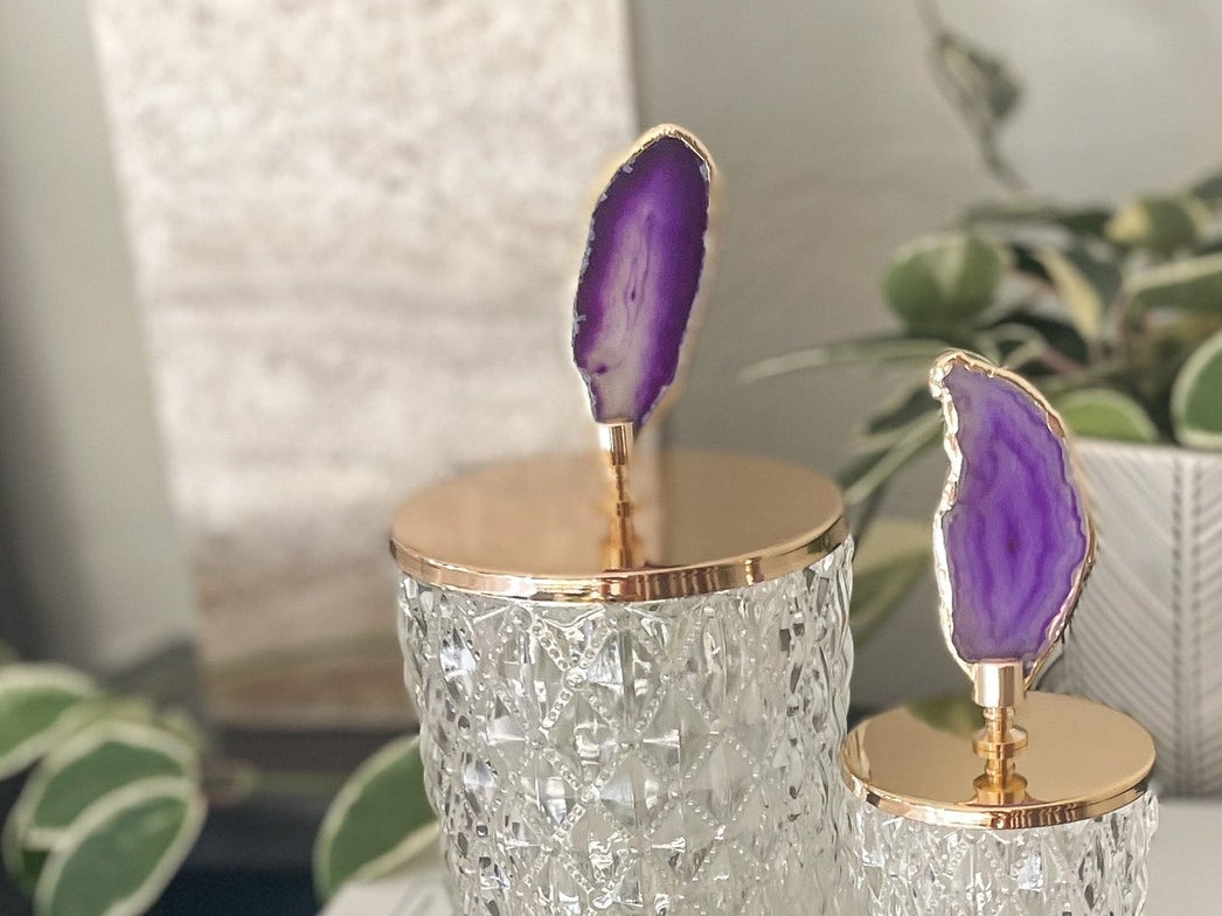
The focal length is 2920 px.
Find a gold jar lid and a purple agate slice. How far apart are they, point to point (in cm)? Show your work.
Gold jar lid: pixel (611, 554), depth: about 59.5 cm
Purple agate slice: pixel (1006, 518), depth: about 56.6 cm
Difference in the image plane: about 7.9 cm
Depth difference = 59.5 - 56.6 = 2.9 cm
Distance = sqrt(difference in the image plane^2 + depth difference^2) = sqrt(7.9^2 + 2.9^2) = 8.4 cm
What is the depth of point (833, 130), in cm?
87.2
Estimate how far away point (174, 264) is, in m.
0.81
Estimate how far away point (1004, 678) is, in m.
0.57
